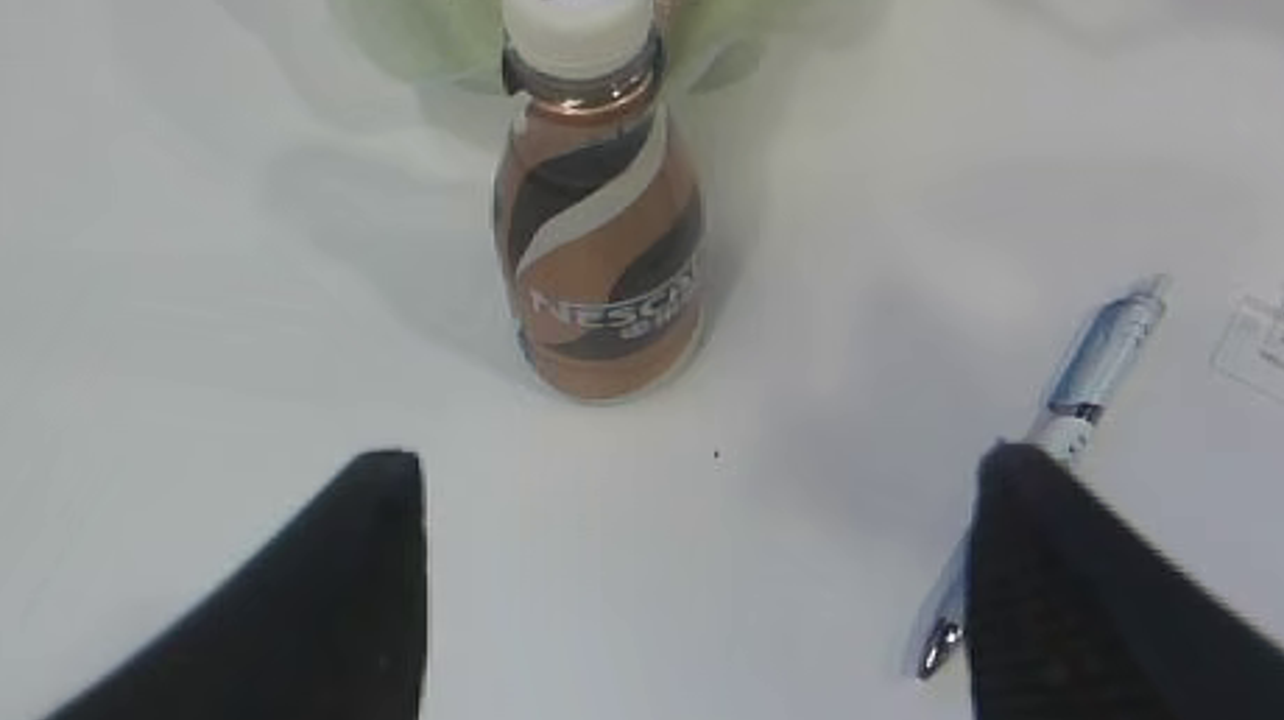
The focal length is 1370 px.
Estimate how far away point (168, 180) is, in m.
0.455
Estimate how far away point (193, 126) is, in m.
0.466
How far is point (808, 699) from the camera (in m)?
0.363
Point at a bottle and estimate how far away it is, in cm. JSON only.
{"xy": [598, 199], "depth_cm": 32.5}
